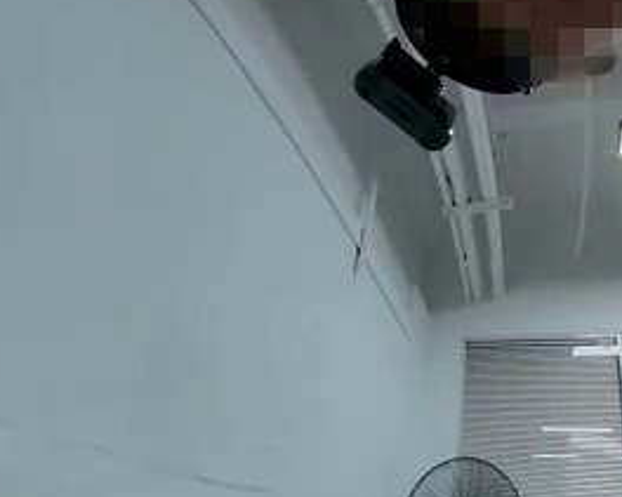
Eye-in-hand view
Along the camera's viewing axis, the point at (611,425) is 159.9 cm out.
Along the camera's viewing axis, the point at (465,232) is 214.3 cm out.
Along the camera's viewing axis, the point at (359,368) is 143.7 cm out.
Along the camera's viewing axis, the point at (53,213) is 54.4 cm out.
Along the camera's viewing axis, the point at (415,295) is 240.6 cm out.
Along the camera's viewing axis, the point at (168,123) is 81.9 cm out.
